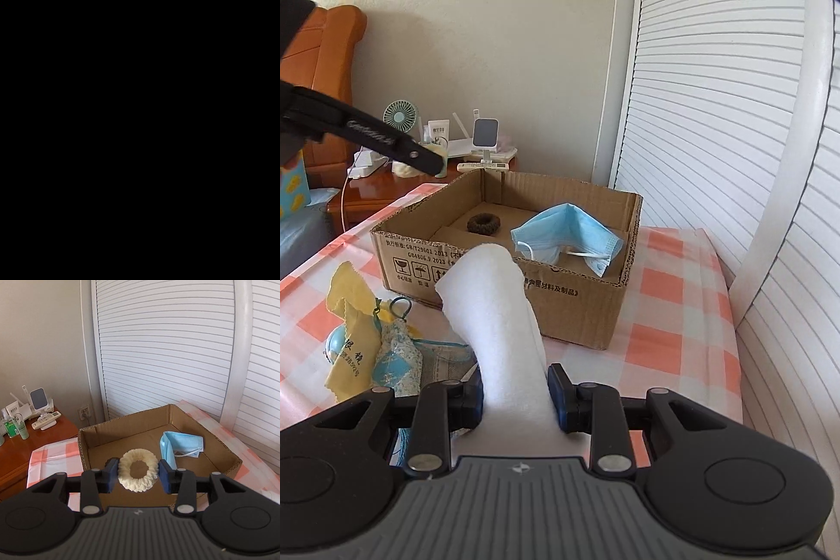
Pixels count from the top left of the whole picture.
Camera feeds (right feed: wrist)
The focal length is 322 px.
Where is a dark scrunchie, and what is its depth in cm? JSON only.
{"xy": [483, 223], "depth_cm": 43.8}
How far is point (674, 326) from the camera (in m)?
0.320
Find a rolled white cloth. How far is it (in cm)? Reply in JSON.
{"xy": [497, 310], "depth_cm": 13.7}
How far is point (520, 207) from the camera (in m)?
0.498
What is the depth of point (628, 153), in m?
0.879
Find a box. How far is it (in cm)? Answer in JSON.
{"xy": [574, 297], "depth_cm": 25.8}
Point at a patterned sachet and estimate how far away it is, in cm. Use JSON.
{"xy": [399, 357], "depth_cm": 23.6}
